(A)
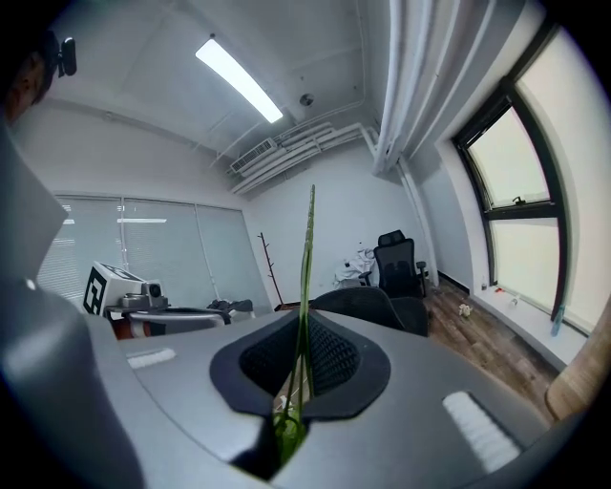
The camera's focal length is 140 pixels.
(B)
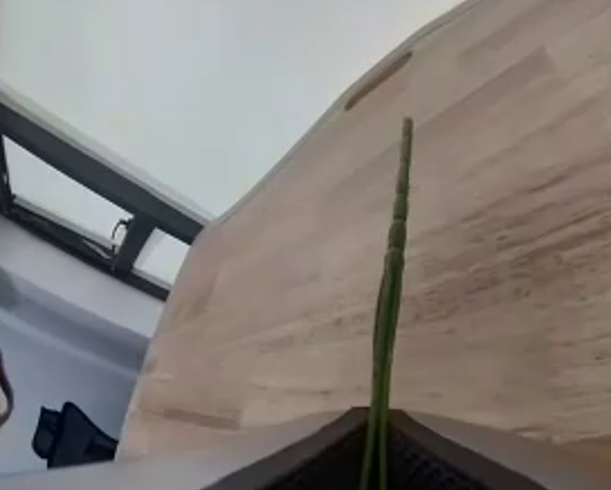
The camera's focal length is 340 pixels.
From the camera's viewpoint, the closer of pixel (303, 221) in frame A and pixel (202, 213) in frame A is pixel (202, 213) in frame A.
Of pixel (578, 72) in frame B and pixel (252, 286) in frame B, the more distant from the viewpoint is pixel (252, 286) in frame B.
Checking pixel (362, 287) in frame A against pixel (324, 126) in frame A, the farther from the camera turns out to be pixel (324, 126) in frame A.
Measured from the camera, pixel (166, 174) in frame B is 1.30 m away.
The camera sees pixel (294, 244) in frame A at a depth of 2.78 m.
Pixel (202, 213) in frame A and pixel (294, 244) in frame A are 1.70 m apart.
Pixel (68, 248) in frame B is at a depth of 1.91 m.
